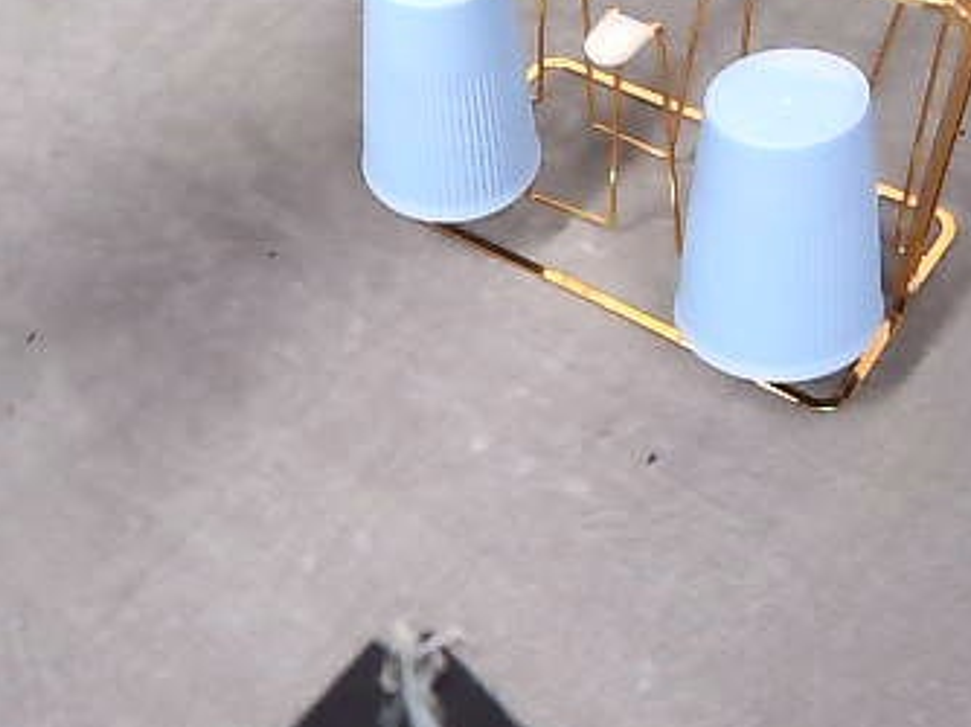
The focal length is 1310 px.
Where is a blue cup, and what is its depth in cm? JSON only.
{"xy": [449, 132], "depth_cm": 53.5}
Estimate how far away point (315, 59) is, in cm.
70.8
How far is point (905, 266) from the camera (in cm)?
55.5
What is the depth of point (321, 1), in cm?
73.2
